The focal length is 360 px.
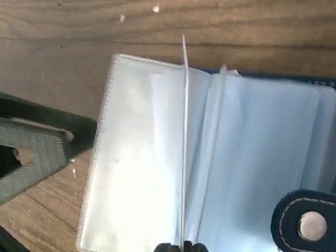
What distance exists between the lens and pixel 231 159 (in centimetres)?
14.4

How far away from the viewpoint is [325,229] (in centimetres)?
11.4

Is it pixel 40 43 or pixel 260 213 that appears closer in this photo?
pixel 260 213

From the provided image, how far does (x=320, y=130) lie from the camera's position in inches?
5.19

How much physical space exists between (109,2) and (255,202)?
0.599ft

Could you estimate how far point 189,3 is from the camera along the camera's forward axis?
0.203 m

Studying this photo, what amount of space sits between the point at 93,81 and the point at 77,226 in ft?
0.348

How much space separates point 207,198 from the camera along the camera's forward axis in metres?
0.145

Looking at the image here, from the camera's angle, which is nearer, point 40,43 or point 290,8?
point 290,8

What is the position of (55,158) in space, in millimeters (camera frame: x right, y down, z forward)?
(-50, 14, 160)

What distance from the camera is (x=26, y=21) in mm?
350

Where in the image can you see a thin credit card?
[184, 117]

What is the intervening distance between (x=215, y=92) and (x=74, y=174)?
16.1 cm

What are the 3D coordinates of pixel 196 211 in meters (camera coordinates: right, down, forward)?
(0.012, 0.034, 0.143)

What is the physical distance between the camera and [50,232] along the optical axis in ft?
0.942

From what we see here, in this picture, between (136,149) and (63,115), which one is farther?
(63,115)

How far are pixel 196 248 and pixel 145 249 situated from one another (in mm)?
72

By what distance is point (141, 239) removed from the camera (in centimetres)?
15.3
